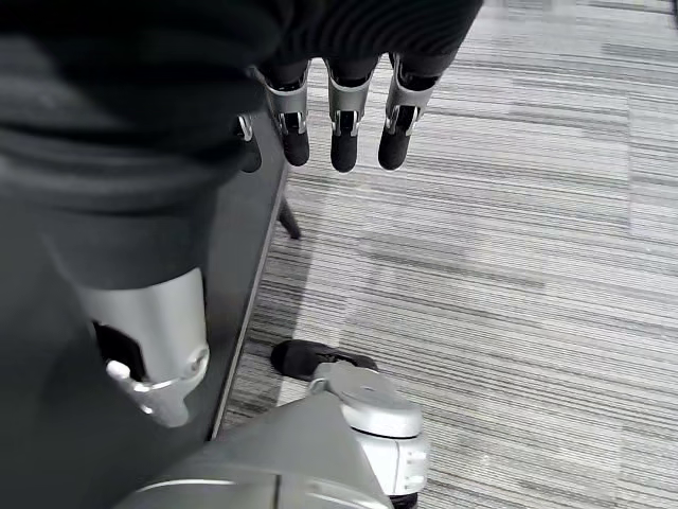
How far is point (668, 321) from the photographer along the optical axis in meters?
0.520

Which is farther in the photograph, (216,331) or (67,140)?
(216,331)

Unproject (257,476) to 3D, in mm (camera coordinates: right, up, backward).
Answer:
(-21, -67, -109)

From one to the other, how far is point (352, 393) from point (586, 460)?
0.470 metres

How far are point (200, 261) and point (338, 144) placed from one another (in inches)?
5.17

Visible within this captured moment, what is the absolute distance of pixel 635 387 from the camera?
50.5cm

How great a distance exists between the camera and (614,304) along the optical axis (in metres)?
0.537

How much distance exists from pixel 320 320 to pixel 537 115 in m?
0.576

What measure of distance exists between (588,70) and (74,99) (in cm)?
90.6

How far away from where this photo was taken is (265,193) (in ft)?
1.257

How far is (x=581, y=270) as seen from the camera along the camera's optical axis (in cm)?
55.7

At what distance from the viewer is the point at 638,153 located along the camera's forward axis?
59.6 centimetres

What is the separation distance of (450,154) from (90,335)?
0.657m

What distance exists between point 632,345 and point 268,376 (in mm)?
590

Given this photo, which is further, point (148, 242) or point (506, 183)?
point (506, 183)

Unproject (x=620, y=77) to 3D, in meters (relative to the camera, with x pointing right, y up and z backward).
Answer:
(0.579, 0.373, -0.641)

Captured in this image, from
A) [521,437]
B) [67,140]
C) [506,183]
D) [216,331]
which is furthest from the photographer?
[506,183]

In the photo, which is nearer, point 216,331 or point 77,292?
point 77,292

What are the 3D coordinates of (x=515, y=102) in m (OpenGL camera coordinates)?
(0.382, 0.332, -0.663)

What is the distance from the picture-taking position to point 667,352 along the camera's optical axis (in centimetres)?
50.9

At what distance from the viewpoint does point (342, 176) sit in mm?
680

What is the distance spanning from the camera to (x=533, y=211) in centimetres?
59.6

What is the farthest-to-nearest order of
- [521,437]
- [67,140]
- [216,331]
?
[521,437], [216,331], [67,140]
